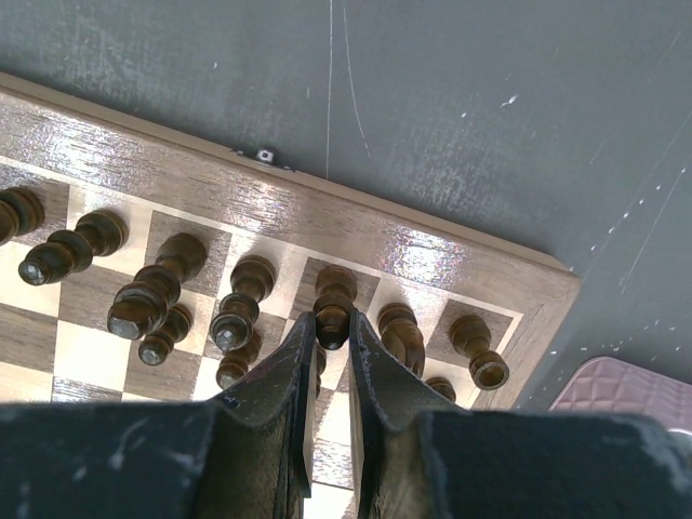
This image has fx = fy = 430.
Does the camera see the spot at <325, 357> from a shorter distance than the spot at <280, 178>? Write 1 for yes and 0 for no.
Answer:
0
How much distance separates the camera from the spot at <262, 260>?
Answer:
16.6 centimetres
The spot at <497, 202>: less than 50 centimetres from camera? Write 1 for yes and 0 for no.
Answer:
1
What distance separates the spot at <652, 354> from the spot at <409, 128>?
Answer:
17.8 centimetres
